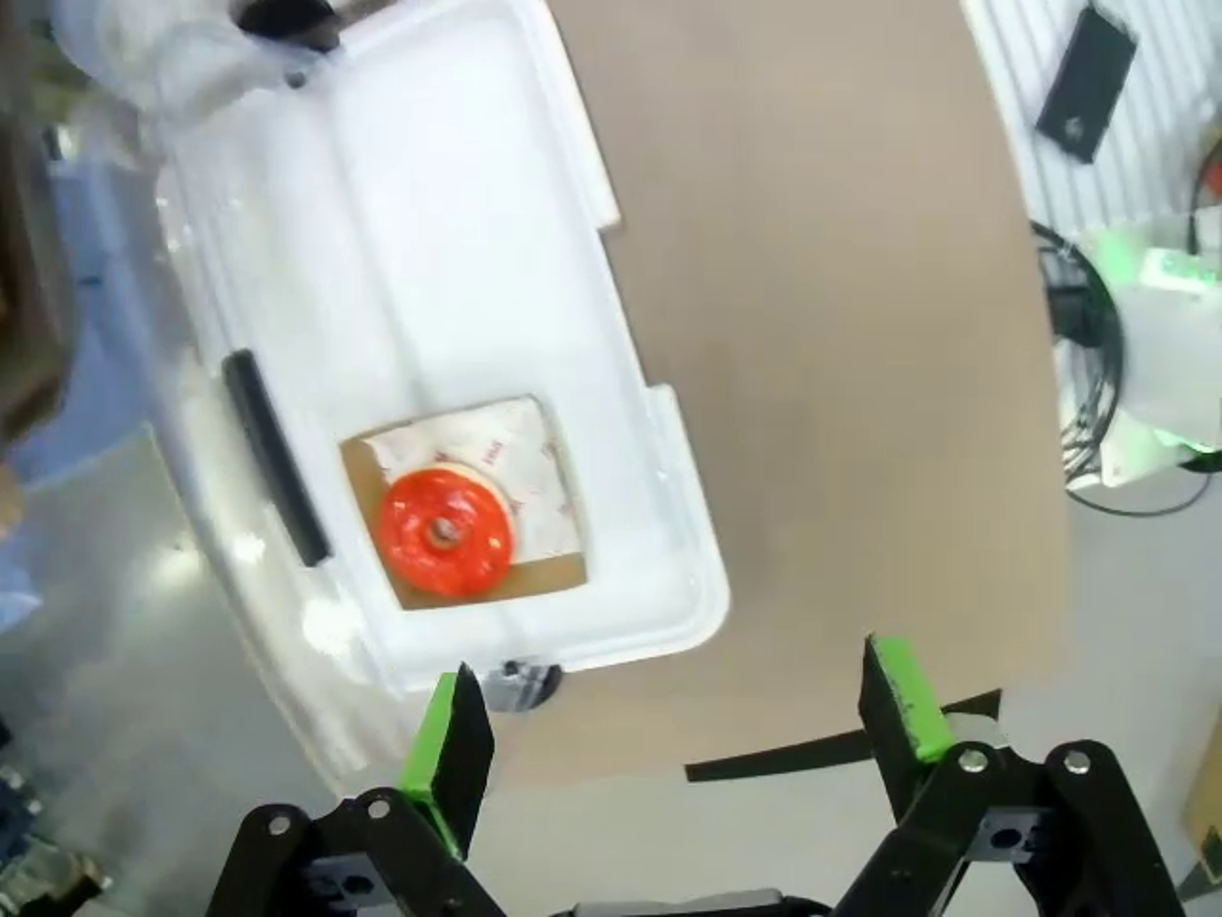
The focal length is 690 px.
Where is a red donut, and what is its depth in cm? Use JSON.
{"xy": [443, 526], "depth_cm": 42.2}
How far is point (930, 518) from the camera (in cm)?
45.1
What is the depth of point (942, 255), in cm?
39.5
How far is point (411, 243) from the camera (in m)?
0.391
